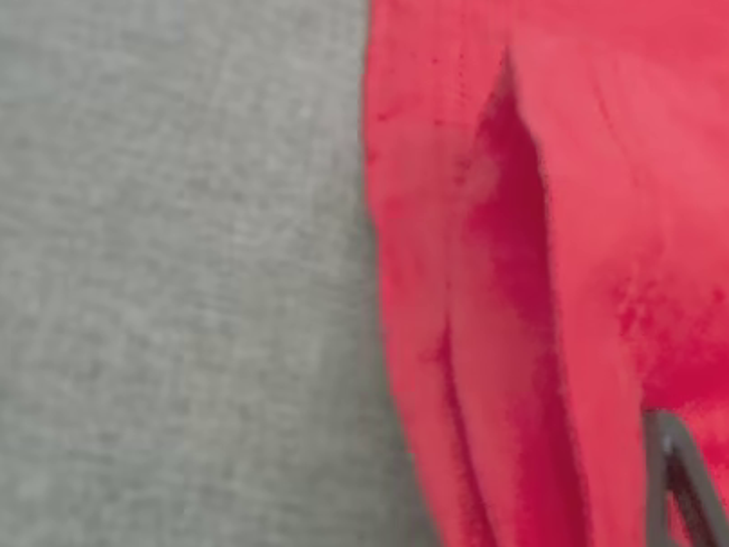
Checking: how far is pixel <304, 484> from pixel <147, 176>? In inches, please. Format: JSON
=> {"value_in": 2.1}
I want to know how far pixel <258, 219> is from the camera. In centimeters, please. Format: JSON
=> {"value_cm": 14.5}
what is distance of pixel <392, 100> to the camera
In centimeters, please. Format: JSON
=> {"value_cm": 16.5}
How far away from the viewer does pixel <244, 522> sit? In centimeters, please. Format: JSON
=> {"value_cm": 11.6}
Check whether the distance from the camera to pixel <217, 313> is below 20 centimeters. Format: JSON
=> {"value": true}
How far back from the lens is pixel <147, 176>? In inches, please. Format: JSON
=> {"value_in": 5.8}
